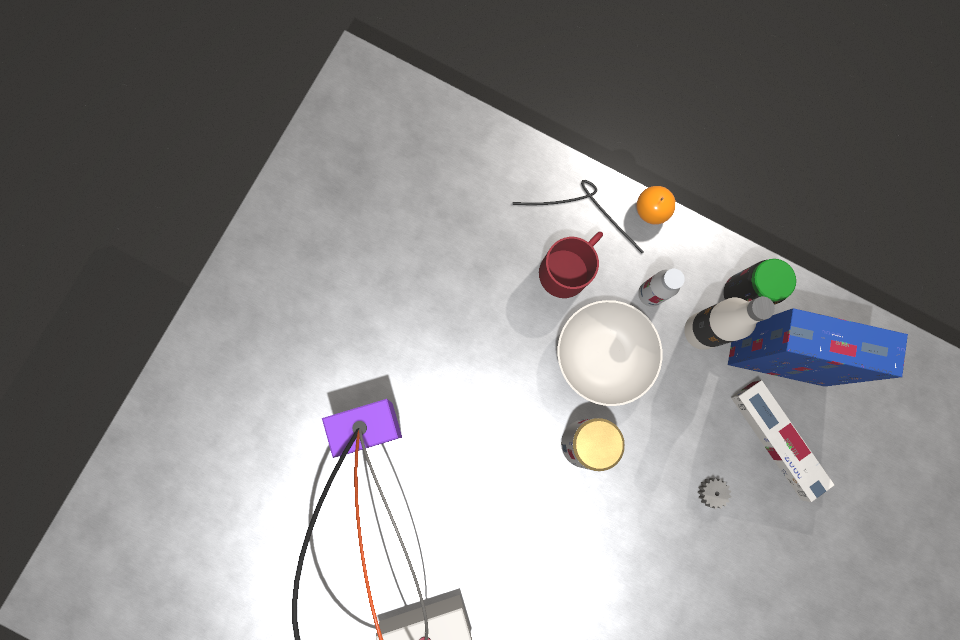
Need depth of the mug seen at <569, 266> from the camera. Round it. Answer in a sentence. The depth is 124 cm.
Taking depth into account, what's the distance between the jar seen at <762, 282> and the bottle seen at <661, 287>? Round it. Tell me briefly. Just about 14 cm.
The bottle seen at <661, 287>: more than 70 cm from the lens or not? Yes
